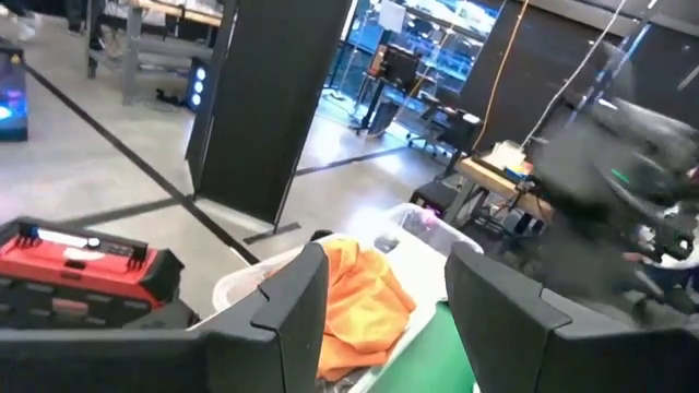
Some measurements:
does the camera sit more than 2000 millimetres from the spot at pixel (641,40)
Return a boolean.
true

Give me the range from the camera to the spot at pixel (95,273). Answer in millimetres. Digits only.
1027

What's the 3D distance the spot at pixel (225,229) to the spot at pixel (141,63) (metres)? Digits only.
1.906

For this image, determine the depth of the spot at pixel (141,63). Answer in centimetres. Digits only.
288.3

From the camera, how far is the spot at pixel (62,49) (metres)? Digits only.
3.390

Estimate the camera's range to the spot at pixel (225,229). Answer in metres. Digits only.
1.938

